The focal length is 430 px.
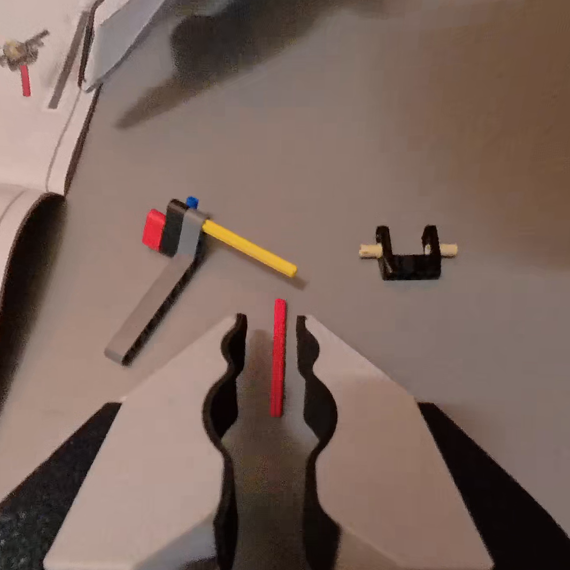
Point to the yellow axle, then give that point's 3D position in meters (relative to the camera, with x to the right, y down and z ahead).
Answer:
[248,247], at (-0.014, -0.012, 0.167)

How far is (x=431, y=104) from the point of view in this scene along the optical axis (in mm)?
234

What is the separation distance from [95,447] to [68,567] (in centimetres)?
2.5

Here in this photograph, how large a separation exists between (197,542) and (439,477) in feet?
0.145

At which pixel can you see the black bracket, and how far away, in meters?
(410, 267), 0.180 meters

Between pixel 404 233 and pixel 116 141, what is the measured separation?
0.452ft

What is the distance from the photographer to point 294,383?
0.162 meters

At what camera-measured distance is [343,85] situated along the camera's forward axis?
237mm

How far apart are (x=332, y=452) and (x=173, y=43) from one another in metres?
0.233

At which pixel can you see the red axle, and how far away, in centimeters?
(277, 357), 16.3 centimeters

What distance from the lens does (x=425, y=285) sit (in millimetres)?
185

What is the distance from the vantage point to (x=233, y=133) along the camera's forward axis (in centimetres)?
21.9

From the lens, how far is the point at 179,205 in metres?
0.173

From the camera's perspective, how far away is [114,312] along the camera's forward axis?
17.2cm

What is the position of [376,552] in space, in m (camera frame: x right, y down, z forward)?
(0.014, 0.041, 0.059)

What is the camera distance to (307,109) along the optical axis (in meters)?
0.228

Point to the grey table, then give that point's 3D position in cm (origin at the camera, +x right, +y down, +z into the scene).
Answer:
[454,131], at (8.1, -7.0, 22.7)

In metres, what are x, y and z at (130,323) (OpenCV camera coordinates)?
(-0.059, 0.016, 0.162)
